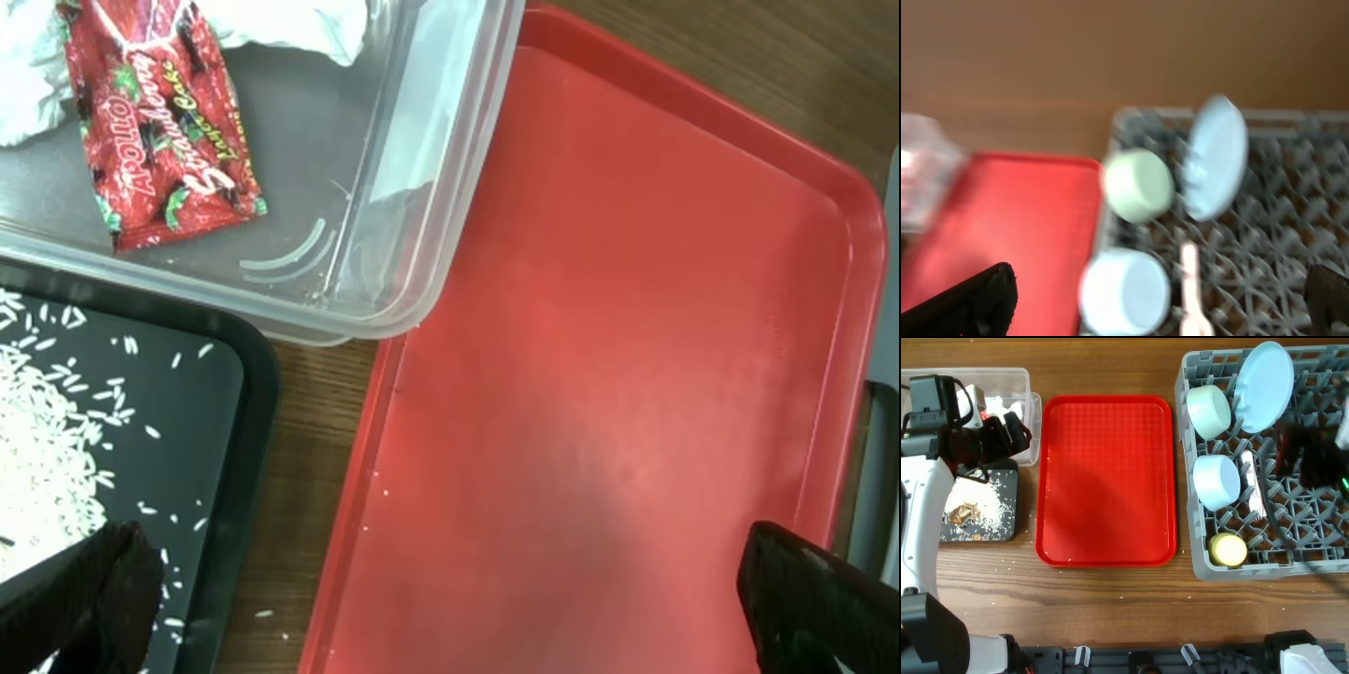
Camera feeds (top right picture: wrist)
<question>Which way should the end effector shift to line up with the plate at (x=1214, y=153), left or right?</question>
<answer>right</answer>
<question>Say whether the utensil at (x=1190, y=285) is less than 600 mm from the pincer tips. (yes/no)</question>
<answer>Yes</answer>
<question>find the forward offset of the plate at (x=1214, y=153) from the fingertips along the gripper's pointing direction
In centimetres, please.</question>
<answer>35.8</answer>
